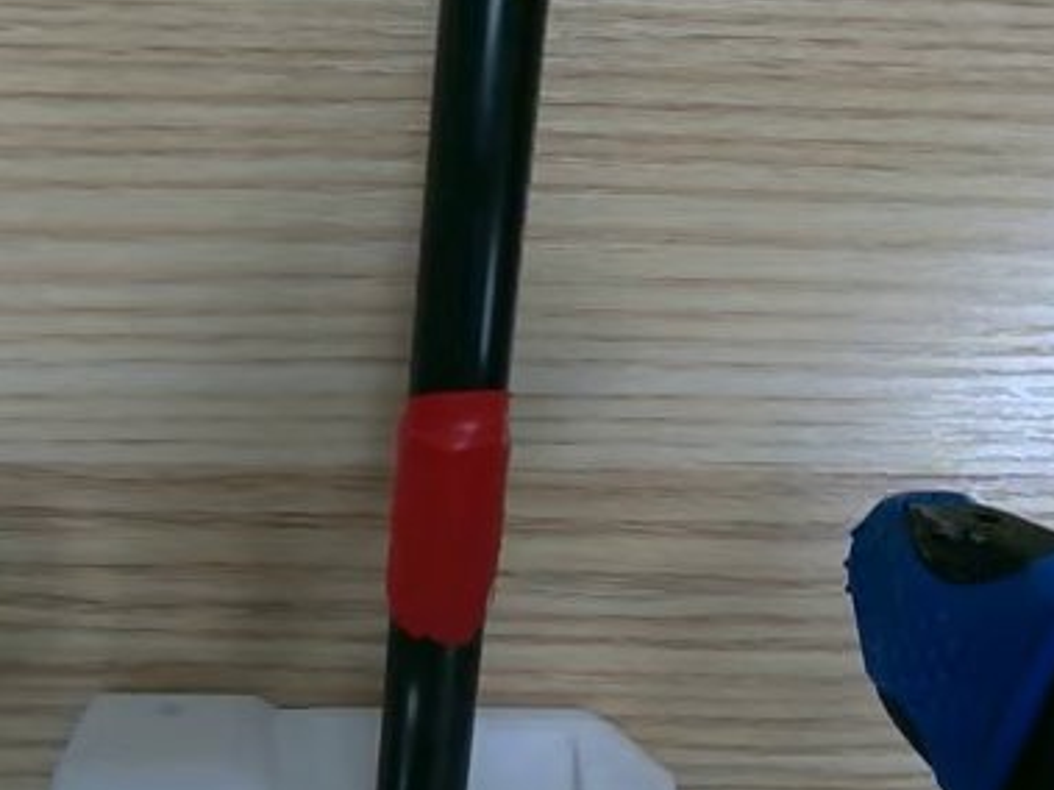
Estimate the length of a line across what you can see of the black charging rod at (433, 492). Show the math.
Actual span ~ 1.2 cm
Edges: (395, 489), (500, 499)
Span in pixels = sqrt((500 - 395)**2 + (499 - 489)**2) = 105 px
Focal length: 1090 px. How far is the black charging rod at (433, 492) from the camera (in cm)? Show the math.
Depth = focal length * actual span / span in pixels = 1090 * 1.2 / 105 = 12.5 cm
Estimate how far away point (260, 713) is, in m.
0.16
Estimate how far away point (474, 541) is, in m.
0.13
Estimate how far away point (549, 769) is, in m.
0.17
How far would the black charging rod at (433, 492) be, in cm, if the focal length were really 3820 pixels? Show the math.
Depth = focal length * actual span / span in pixels = 3820 * 1.2 / 105 = 43.7 cm
